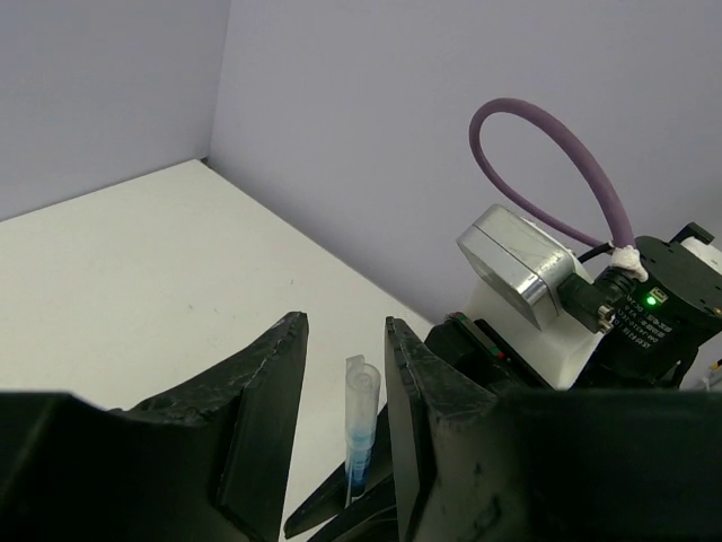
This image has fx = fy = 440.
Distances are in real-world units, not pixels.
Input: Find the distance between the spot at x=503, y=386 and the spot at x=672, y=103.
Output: 542 mm
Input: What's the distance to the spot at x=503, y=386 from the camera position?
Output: 180 mm
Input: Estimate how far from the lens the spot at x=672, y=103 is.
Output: 533 mm
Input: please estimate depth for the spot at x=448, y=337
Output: 201 mm
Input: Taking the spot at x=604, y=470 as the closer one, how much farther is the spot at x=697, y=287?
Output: 176 mm
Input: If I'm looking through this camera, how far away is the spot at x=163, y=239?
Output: 741 mm
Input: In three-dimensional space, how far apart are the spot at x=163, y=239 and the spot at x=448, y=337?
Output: 662 mm
